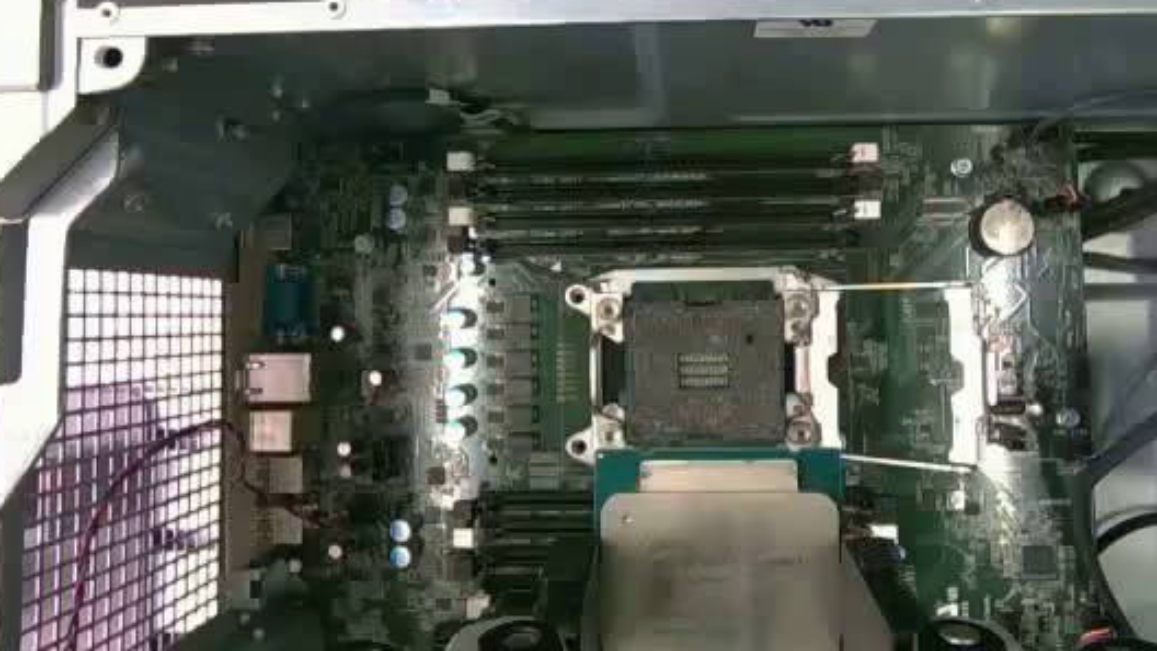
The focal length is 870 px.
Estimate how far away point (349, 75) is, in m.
0.26
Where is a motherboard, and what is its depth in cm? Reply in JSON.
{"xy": [507, 305], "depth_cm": 32.6}
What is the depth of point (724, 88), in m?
0.28
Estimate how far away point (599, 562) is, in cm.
15.6
